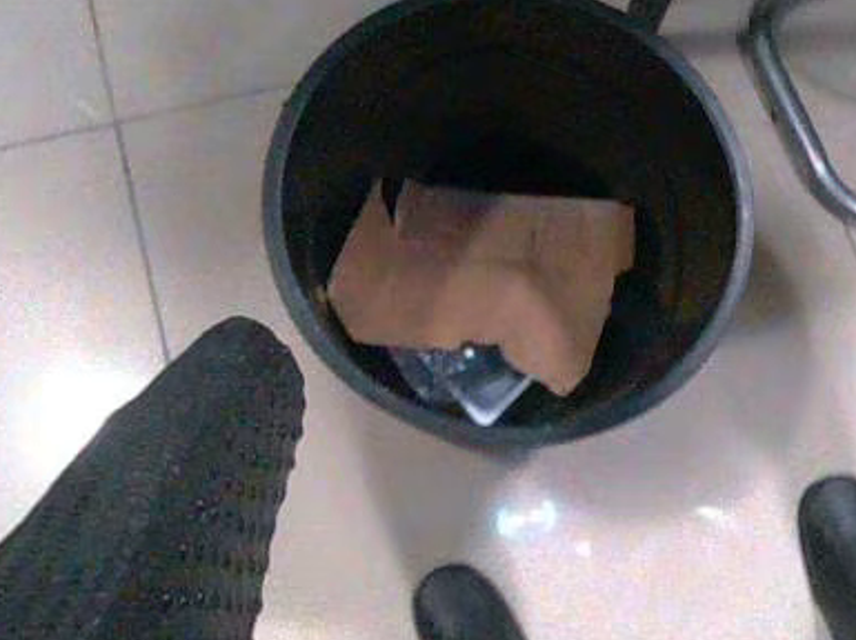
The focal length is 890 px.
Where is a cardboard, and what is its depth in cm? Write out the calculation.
Location: (508, 270)
Opposite edges: (350, 236), (610, 304)
Apparent size = sqrt((610 - 350)^2 + (304 - 236)^2) = 269 px
Physical size: about 18.9 cm
Depth = focal length * physical size / apparent size = 890 * 18.9 / 269 = 62.5 cm
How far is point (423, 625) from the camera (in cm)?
62.7
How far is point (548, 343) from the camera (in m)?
0.627
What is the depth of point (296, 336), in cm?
68.1
